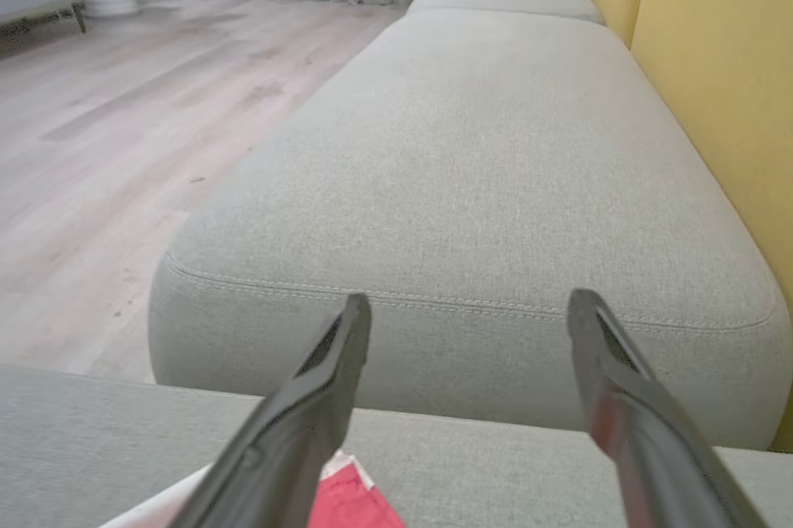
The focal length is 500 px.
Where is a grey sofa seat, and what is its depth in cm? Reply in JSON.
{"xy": [482, 179], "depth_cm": 48.3}
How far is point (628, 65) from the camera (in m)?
0.90
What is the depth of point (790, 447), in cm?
46.0
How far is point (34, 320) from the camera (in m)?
0.82
